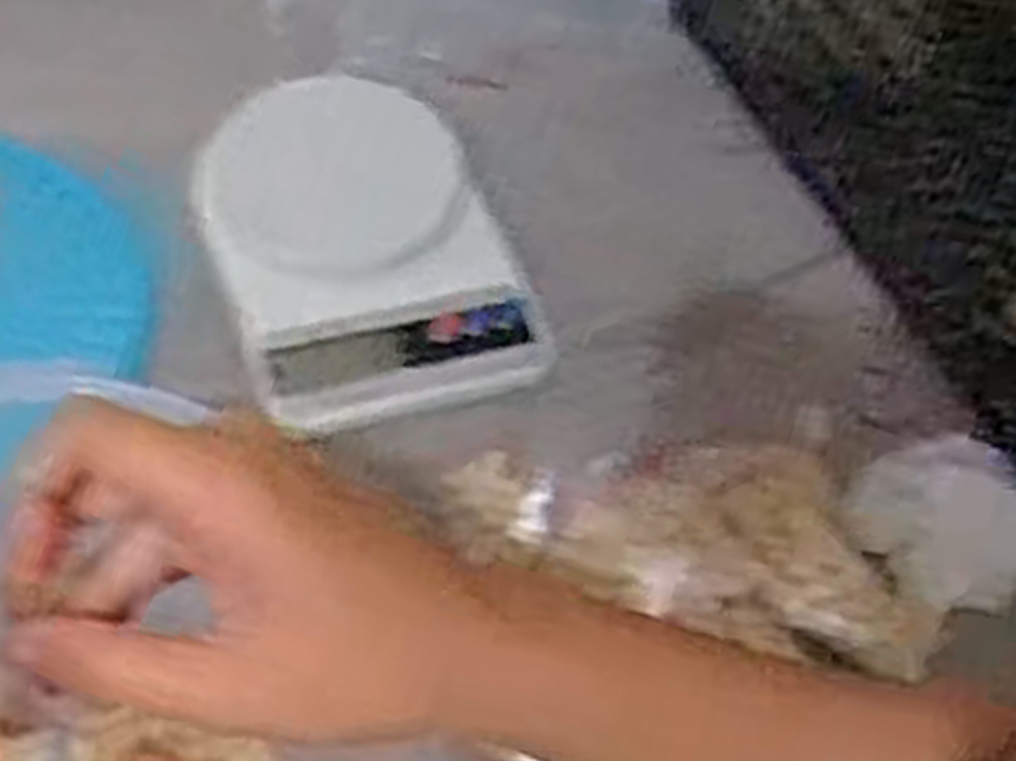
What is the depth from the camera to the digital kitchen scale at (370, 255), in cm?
68.0
